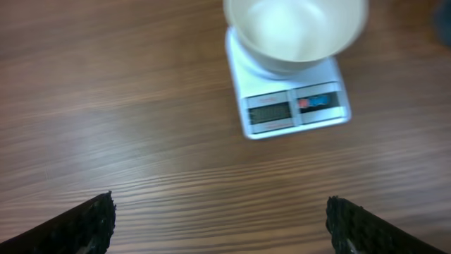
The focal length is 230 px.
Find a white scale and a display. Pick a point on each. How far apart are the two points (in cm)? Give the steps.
White scale: at (297, 103), depth ≈ 33.4 cm
Display: at (275, 112), depth ≈ 33.3 cm
Offset in the image plane ≈ 3.5 cm
Depth offset = 33.4 - 33.3 = 0.1 cm
Straight-line distance = sqrt(offset in the image plane^2 + depth offset^2) = sqrt(3.5^2 + 0.1^2) = 3.5 cm
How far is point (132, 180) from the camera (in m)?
0.34
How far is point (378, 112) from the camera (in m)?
0.35
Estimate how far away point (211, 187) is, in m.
0.33
